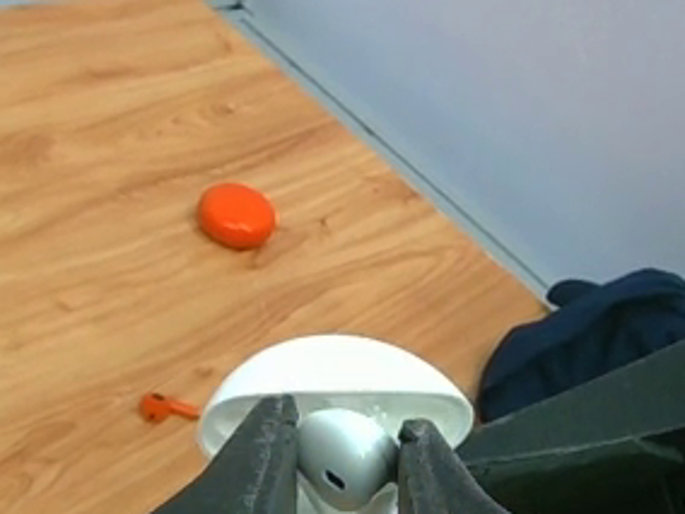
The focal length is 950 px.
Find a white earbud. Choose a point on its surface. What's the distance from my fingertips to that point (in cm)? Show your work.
Where the fingertips would meet: pixel (347, 434), depth ≈ 14.9 cm
White earbud: pixel (343, 454), depth ≈ 14.4 cm
Forward = object depth − fingertip depth = 14.4 − 14.9 = -0.5 cm
Right of the fingertips ≈ -0.1 cm
Down from the fingertips ≈ 0.2 cm
Straight-line distance = √(forward² + right² + down²) = √((-0.5)² + (-0.1)² + 0.2²) = 0.5 cm
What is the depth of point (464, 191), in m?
0.81
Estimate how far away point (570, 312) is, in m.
0.56
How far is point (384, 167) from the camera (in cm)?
72.0
